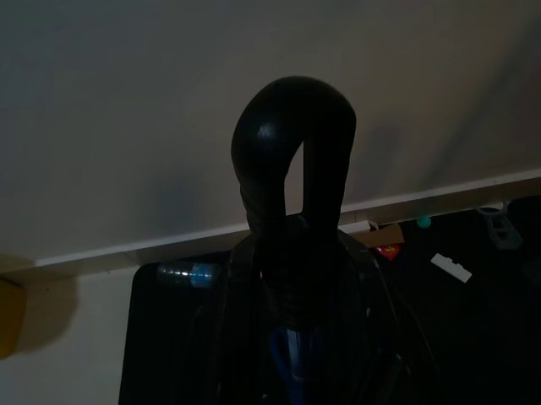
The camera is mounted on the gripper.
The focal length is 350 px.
Q1. How far back from the lens is the surface at column 144, row 280?
(a) 0.801 meters
(b) 0.380 meters
A1. (a)

Q2. Could you estimate how far the surface at column 407, row 79 is from the camera?
(a) 0.476 meters
(b) 0.257 meters
(c) 0.075 meters
(d) 0.139 meters
A2. (a)

Q3. How far would I have to move to get from the surface at column 223, row 242 to the surface at column 407, row 79 in a straight line?
(a) 0.310 meters
(b) 0.493 meters
A3. (b)

Q4. how far is it the surface at column 377, row 45 to the surface at column 112, row 290
(a) 0.759 meters
(b) 0.387 meters
A4. (a)

Q5. Depth of the surface at column 112, row 290 from the viewer?
(a) 1.480 meters
(b) 0.811 meters
(c) 2.702 meters
A5. (b)

Q6. Estimate depth: the surface at column 223, row 242.
(a) 0.400 meters
(b) 0.769 meters
(c) 0.108 meters
(d) 0.208 meters
A6. (b)

Q7. Of the surface at column 251, row 46 and the surface at column 436, row 214, which one is farther from the camera?
(a) the surface at column 251, row 46
(b) the surface at column 436, row 214
A7. (b)

